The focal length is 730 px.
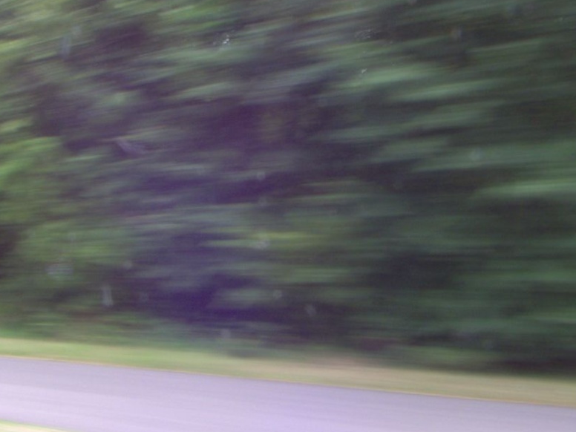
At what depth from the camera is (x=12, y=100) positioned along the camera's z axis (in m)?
13.3

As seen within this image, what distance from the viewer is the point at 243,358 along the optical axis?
36.3 ft

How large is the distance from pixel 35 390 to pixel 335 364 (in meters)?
4.36

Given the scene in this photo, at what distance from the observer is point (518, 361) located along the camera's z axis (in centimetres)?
937

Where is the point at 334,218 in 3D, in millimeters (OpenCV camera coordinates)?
(709, 49, 11753)

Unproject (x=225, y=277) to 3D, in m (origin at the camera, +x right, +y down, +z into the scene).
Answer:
(-1.11, 1.02, 12.56)

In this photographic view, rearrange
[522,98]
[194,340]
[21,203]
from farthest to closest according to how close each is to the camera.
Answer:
[21,203]
[194,340]
[522,98]

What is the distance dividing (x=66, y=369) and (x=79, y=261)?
11.4ft

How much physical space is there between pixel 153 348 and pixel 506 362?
547 cm

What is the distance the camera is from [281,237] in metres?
10.2

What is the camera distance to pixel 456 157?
927 centimetres

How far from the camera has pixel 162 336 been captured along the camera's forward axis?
12467 millimetres

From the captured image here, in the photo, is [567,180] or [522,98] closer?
[567,180]

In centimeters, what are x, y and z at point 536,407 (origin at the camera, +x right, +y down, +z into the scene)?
(256, 193, 783)

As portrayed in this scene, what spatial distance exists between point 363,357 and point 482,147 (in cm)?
341

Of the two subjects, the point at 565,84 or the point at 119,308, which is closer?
the point at 565,84

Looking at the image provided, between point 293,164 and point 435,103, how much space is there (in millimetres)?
2396

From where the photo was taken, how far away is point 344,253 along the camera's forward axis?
36.7ft

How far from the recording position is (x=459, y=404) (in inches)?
315

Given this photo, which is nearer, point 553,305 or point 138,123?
point 553,305

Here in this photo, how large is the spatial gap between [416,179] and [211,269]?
3.57 metres

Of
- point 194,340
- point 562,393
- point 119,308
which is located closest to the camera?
point 562,393

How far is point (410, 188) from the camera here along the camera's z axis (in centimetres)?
1153
